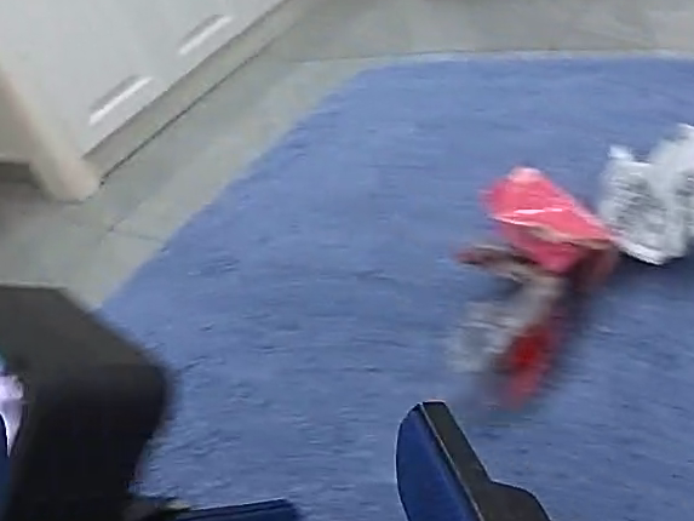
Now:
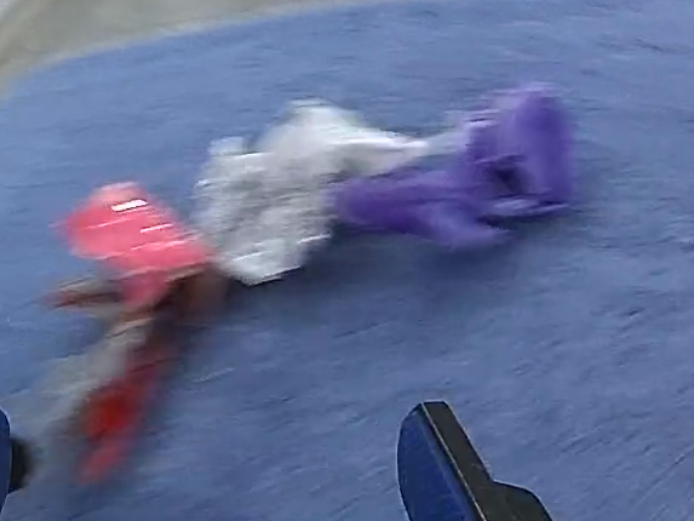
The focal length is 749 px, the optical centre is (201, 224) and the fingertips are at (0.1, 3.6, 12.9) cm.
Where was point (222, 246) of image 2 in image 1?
[619, 230]
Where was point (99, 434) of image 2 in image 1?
[519, 366]
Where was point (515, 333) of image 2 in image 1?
out of view
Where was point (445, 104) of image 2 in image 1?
out of view
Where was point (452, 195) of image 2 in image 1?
out of view
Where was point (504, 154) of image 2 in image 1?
out of view
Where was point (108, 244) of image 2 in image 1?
[529, 214]
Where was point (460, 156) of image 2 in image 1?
out of view
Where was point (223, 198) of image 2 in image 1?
[620, 193]
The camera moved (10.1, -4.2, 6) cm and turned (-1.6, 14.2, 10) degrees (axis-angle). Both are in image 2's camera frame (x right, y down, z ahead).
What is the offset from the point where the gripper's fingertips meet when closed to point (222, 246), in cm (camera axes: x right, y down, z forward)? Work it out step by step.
Match in image 1: (619, 230)
Lens distortion: too large to triangulate
Depth by eye ~ 29.3 cm
Right of the camera = (x - centre x) * depth / focal length = (222 - 201) * 29.3 / 749 = 0.8 cm
Down from the camera = (y - centre y) * depth / focal length = (246 - 224) * 29.3 / 749 = 0.9 cm
From the fingertips = (right, down, depth) - fingertips = (0.8, 0.9, 29.3) - (0.1, 3.6, 12.9) = (0.7, -2.7, 16.4) cm
Is that point where the fingertips would close? no
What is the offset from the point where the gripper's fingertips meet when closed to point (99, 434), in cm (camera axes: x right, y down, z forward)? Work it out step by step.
Match in image 1: (519, 366)
Lens distortion: too large to triangulate
Depth by eye ~ 26.5 cm
Right of the camera ~ -3.7 cm
Down from the camera ~ 7.7 cm
From the fingertips = (right, down, depth) - fingertips = (-3.7, 7.7, 26.5) - (0.1, 3.6, 12.9) = (-3.8, 4.1, 13.6) cm
Is that point where the fingertips would close? no
